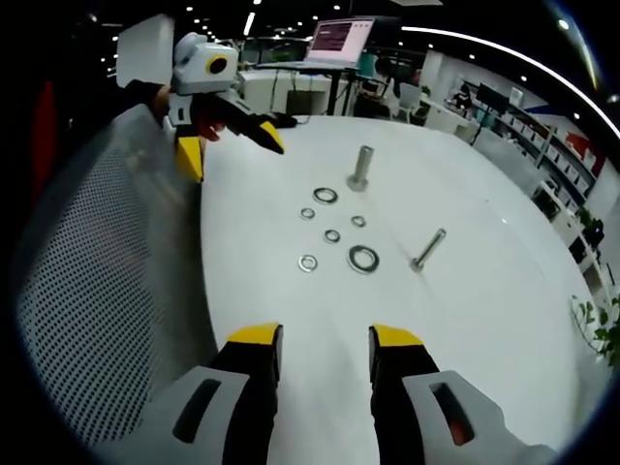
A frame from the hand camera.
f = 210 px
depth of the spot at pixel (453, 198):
34.7 centimetres.
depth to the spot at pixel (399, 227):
26.0 centimetres.
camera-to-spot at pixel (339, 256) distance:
21.6 centimetres.
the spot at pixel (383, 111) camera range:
197.0 centimetres.
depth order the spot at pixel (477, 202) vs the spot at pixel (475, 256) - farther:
The spot at pixel (477, 202).
